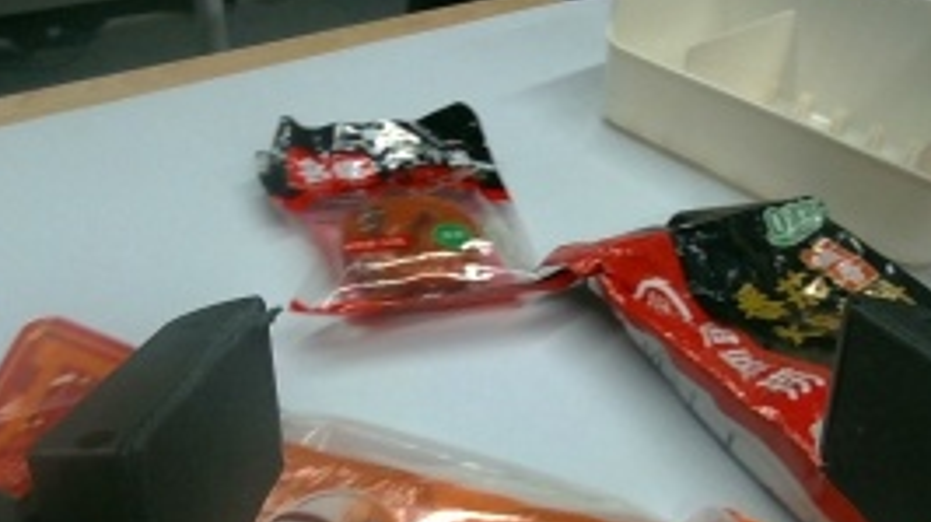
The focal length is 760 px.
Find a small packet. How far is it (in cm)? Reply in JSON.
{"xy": [390, 187], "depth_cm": 35.5}
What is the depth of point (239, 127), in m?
0.41
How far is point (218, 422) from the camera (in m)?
0.09
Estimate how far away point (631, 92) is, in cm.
43.9
